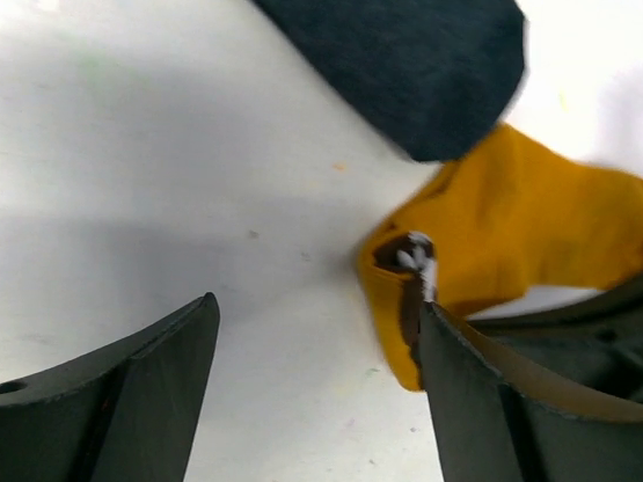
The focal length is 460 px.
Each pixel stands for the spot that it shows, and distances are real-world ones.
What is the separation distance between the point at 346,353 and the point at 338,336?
1.2cm

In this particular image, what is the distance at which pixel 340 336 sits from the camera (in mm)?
210

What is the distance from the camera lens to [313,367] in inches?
8.18

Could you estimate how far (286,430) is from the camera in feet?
0.694

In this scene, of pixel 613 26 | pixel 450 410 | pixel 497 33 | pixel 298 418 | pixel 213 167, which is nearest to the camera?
pixel 450 410

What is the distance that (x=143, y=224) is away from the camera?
151mm

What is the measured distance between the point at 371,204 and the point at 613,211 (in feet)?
0.642

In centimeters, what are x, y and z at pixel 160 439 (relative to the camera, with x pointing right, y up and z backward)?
(-3.7, -4.5, -10.2)

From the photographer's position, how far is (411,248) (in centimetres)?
19.3

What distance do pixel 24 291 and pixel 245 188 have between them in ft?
0.250

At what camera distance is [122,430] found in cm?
8.5

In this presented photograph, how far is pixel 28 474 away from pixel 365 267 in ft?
0.486

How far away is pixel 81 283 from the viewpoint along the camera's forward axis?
0.147 meters

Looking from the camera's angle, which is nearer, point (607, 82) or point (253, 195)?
point (253, 195)

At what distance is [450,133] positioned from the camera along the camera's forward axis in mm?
187

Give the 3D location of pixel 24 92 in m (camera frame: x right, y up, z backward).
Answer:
(-0.080, 0.040, -0.125)

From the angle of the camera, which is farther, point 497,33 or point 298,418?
point 298,418

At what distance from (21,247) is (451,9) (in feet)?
0.563

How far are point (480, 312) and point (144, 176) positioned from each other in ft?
0.634

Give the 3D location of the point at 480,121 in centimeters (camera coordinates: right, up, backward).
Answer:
(6.7, 5.1, -19.1)

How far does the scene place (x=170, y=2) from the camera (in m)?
0.136

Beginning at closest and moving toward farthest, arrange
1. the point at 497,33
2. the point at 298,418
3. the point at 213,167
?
the point at 213,167, the point at 497,33, the point at 298,418

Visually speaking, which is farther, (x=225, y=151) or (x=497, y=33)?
(x=497, y=33)
